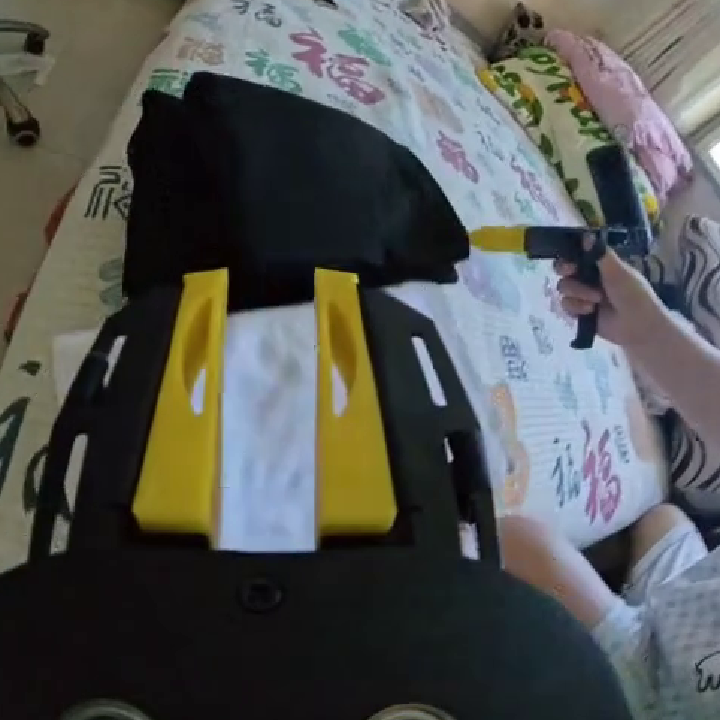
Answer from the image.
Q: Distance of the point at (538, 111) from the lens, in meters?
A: 1.362 m.
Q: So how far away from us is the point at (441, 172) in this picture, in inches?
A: Roughly 27.2 in from the viewpoint.
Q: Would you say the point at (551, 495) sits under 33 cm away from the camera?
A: No
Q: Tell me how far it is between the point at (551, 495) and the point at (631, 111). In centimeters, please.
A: About 146.6 cm, straight-line.
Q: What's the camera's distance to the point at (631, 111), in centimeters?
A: Roughly 123.8 cm.
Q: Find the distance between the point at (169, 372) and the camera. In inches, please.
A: About 3.3 in from the camera.
